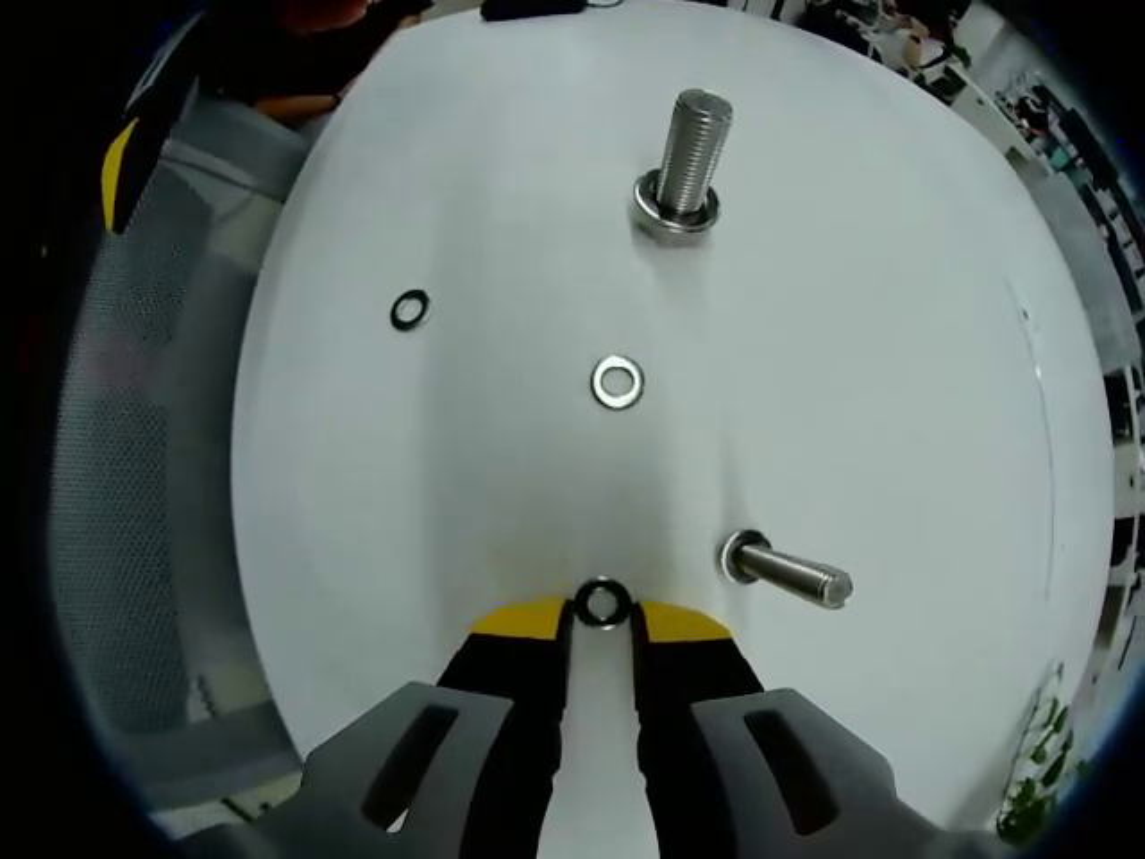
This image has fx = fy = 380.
Q: What's the depth to the large bolt at 677,204? Measure in cm.
A: 12.3cm
Q: Set the gripper width for the silver washer at 614,401: how wide is it? Measure in cm.
A: 1.9cm
Q: What's the camera depth reading for the silver washer at 614,401? Measure in cm.
A: 13.0cm
Q: Checking: how far is the small washer at 585,591 from my camera right now? Measure in cm.
A: 12.1cm
